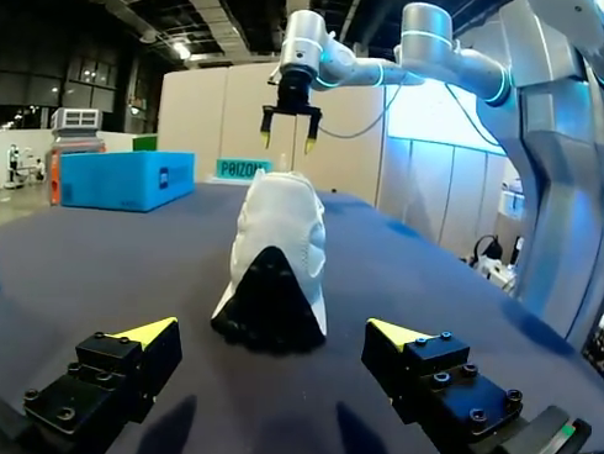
The 3D distance between the point at <395, 306> and the point at <473, 193> comes to 2.64 m.
The 3D distance between the point at <424, 209> and the point at <220, 151> comes to 2.15 m.
The 3D distance between the point at <397, 214> and the point at <469, 173> comes to 0.90 m.
Comparing the point at <473, 193> and the point at <330, 305>, the more distant object is the point at <473, 193>.
The distance from the camera to the point at <397, 214> exceeds that to the point at <395, 306> by 2.14 m.
The point at <424, 209> lies at roughly 2.37 m from the camera.
The estimated depth of the point at <469, 173> from the camera is 2.21 m.
The distance between the camera and the point at <220, 151> comes out to 2.52 m.
